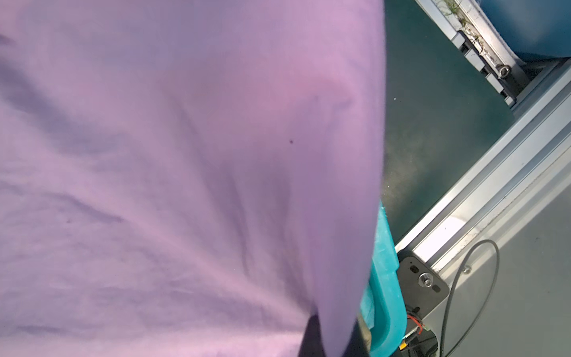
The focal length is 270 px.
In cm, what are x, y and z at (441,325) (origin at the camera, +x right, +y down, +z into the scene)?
(18.0, 15.7, 28.1)

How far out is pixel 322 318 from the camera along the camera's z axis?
0.085 m

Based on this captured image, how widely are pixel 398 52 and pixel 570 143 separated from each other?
0.189 m

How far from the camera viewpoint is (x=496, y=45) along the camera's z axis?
25.2cm

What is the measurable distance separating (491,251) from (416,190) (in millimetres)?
110

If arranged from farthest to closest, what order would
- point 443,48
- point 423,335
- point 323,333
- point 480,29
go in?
point 423,335 > point 480,29 > point 443,48 > point 323,333

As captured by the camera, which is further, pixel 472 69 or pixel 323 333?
pixel 472 69

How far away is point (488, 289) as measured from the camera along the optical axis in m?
0.266

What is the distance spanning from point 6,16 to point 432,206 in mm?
318

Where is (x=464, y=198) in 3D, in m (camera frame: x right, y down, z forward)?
(0.179, 0.018, 0.245)

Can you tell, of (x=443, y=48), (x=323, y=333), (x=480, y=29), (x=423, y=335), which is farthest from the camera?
(x=423, y=335)

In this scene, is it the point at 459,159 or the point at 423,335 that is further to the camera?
the point at 423,335

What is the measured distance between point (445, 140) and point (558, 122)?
4.22 inches

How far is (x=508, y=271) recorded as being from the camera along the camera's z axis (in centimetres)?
26.0

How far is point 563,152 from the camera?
0.226 m

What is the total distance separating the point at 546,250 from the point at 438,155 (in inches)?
6.49

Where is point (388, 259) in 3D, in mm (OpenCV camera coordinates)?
(52, 38, 127)

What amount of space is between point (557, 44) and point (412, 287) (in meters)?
0.249

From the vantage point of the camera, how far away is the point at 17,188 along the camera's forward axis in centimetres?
14.9

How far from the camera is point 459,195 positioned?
0.803ft

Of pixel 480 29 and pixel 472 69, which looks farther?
pixel 480 29

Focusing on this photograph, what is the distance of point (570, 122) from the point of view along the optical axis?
21.9cm

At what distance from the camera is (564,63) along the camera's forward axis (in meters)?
0.214
